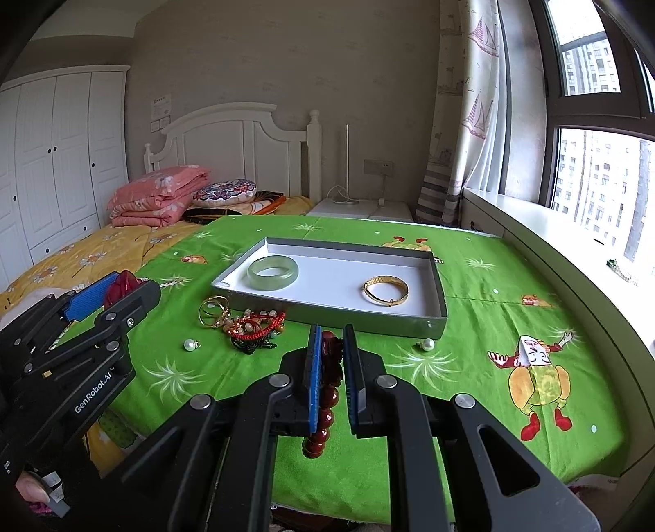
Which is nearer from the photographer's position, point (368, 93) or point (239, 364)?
point (239, 364)

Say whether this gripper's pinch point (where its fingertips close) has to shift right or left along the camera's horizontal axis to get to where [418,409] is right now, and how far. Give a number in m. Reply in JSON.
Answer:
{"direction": "right", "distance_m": 0.023}

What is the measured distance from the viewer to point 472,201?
821 mm

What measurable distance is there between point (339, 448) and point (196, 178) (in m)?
1.77

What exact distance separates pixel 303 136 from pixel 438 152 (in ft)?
2.63

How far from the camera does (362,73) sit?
3.760ft

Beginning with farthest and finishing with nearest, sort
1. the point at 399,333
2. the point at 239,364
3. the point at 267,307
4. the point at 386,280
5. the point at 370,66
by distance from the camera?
1. the point at 370,66
2. the point at 386,280
3. the point at 267,307
4. the point at 399,333
5. the point at 239,364

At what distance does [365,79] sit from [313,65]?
13.21 inches

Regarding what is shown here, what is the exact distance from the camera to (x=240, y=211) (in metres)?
1.17

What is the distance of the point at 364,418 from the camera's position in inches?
2.38

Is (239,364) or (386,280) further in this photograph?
(386,280)

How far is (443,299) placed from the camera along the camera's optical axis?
0.915 feet

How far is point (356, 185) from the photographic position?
4.862 ft

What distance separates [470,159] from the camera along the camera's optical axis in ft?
2.72

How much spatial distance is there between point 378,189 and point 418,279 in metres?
1.22

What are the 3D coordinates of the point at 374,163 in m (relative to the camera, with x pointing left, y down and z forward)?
(-0.271, -0.642, 1.399)

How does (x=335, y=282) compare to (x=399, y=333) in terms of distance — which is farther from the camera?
(x=335, y=282)

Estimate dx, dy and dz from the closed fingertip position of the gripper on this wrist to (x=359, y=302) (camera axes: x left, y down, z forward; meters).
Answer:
(-0.038, 0.005, 0.199)

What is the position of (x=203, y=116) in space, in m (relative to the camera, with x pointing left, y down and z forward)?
(0.900, -1.098, 1.395)

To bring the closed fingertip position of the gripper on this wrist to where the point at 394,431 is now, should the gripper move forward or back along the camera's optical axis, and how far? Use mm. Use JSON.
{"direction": "back", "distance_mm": 77}

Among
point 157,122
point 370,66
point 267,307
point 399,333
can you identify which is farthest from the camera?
point 157,122

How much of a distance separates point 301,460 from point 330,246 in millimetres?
334

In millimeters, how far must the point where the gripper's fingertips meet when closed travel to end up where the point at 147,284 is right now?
120

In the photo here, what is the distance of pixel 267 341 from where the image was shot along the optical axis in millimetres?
259

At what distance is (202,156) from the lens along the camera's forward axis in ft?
5.06

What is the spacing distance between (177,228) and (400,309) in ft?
4.27

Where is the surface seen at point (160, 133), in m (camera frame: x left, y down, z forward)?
(1.425, -1.154, 1.542)
